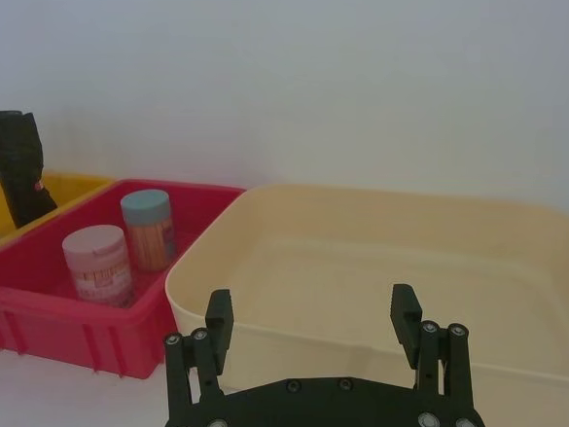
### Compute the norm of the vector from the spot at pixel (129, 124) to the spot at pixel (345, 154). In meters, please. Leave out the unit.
0.291

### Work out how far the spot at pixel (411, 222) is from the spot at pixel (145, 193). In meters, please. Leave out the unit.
0.298

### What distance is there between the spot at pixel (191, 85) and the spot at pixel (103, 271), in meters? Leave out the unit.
0.250

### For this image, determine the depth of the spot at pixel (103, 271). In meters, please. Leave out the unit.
0.322

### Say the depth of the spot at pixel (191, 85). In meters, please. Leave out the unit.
0.462

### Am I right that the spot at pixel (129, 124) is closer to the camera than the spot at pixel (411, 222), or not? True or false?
False.

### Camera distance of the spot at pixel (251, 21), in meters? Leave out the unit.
0.407

